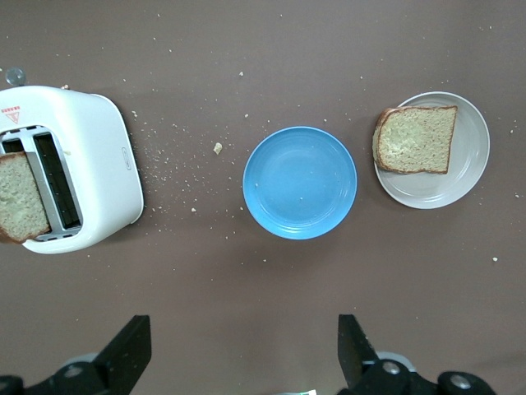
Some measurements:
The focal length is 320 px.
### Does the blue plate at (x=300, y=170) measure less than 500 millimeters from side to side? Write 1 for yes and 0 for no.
1

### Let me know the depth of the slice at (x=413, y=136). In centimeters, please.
52.2 centimeters

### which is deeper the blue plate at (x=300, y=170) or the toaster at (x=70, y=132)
the blue plate

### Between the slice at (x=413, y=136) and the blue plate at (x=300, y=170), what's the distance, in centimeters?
19.5 centimeters

